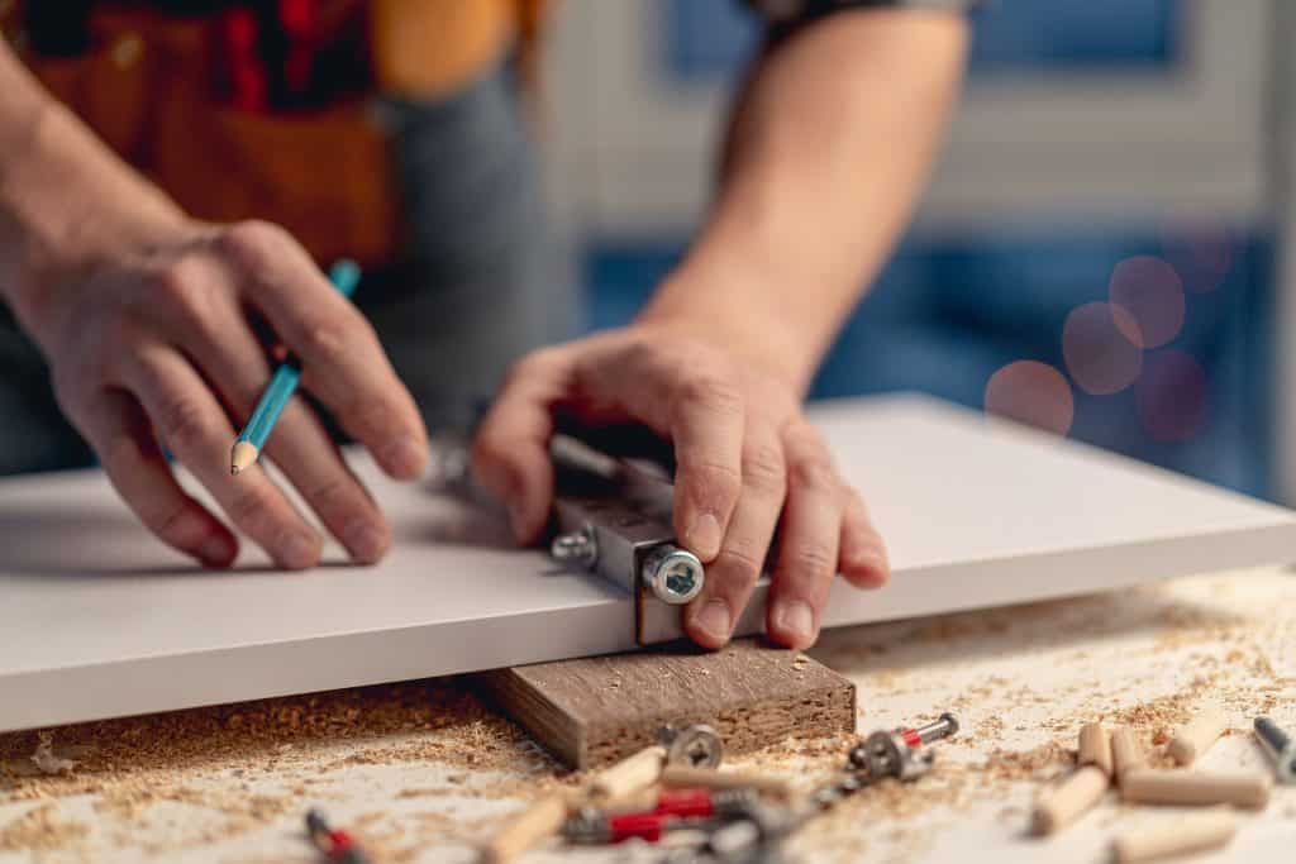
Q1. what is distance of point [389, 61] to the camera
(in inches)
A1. 34.0 inches.

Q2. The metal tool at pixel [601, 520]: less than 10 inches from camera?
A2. No.

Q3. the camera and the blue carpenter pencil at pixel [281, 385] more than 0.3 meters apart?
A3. Yes.

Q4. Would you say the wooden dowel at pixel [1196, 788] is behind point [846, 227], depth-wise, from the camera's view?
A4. No.

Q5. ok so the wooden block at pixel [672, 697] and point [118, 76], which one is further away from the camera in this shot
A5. Point [118, 76].

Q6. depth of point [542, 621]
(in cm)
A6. 59.5 centimeters.

